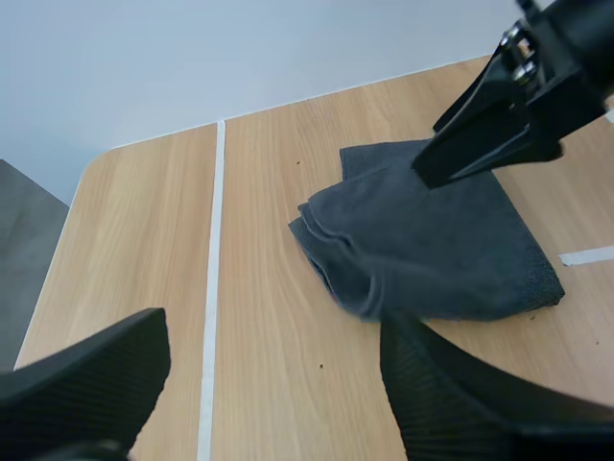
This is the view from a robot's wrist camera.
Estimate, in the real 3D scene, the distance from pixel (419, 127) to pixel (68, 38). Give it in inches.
16.3
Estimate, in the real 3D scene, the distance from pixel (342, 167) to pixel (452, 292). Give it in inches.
7.2
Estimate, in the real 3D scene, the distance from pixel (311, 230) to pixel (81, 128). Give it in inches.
15.0
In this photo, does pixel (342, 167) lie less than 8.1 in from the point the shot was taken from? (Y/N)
N
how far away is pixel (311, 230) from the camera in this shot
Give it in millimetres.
380
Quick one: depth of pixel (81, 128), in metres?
0.519
